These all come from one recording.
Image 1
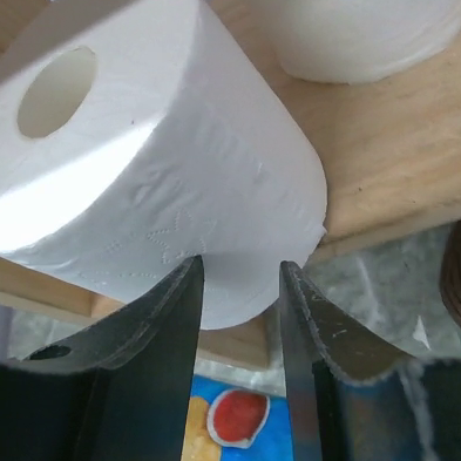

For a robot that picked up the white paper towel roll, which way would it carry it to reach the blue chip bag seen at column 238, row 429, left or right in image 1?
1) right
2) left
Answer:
1)
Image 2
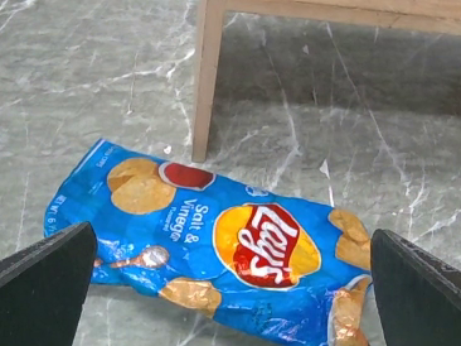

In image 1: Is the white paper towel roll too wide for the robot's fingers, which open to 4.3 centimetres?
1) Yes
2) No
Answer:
1)
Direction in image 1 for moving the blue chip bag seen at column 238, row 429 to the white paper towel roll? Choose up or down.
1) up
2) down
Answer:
1)
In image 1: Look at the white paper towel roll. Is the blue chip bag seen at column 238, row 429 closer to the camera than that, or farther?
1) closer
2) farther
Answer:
2)
